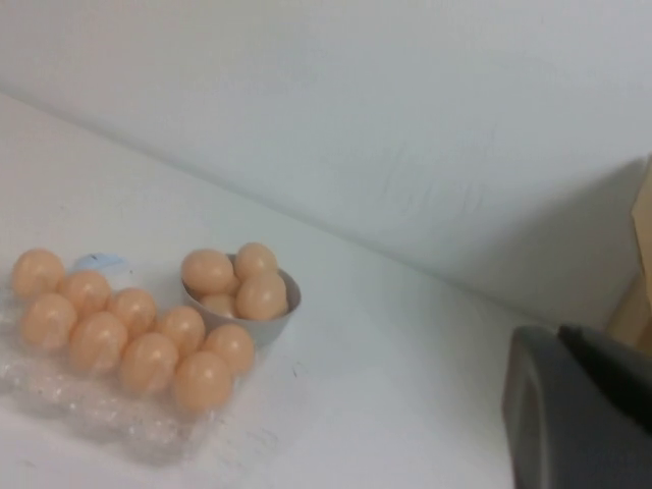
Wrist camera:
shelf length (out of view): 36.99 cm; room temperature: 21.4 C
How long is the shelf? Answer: The shelf is 36.99 cm long.
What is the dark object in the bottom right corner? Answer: It looks like part of the robot's gripper.
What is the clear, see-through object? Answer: A plastic egg carton
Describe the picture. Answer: Brown eggs sit in a clear plastic carton and a small grey bowl on a white surface, with a dark gripper part at the lower right.
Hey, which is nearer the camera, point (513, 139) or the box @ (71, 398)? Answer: the box @ (71, 398)
